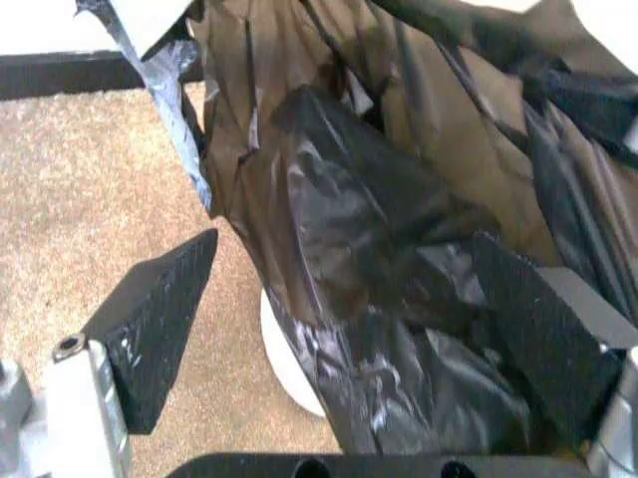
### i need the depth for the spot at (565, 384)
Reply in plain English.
It's about 8.1 cm away.

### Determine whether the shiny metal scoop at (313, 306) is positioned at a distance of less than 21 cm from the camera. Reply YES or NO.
I can't tell, because I don't see any shiny metal scoop.

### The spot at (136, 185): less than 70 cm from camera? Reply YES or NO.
YES

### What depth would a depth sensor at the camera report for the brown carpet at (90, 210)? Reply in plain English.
40.0 cm from the camera.

